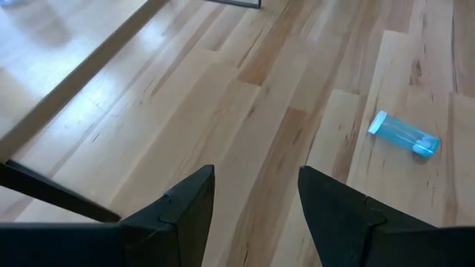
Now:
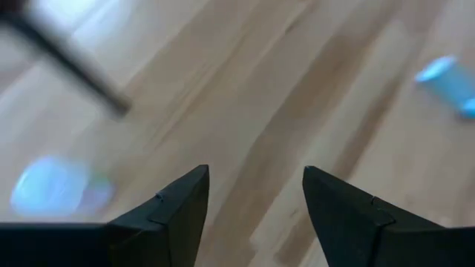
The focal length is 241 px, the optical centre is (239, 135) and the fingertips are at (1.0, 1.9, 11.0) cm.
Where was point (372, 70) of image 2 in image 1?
[329, 129]
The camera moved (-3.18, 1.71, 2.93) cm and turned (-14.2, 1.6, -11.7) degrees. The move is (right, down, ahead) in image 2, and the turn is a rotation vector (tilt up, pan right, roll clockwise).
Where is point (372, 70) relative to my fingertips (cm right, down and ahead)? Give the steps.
In image 1: (329, 129)
Lens distortion: small
Without the rotation = (329, 129) rotated by (14.2, -1.6, 11.7) degrees = (329, 87)
Disparity in x = 329 - 372 = -43 px
Pixels from centre = 329 - 239 = 90 px
Depth = (focal length × move right - pixels from centre × move ahead) / disparity = (241 × (-3.18) - 90 × 2.93) / (-43) = (-766.38 - 263.7) / (-43) = -1030.08 / (-43) = 24.0 cm
Right of the camera ≈ 13.4 cm
Down from the camera ≈ -6.5 cm
From the fingertips = (right, down, depth) - fingertips = (13.4, -6.5, 24.0) - (1.0, 1.9, 11.0) = (12.4, -8.4, 13.0) cm
If I closed now, would that point be between the fingertips? no
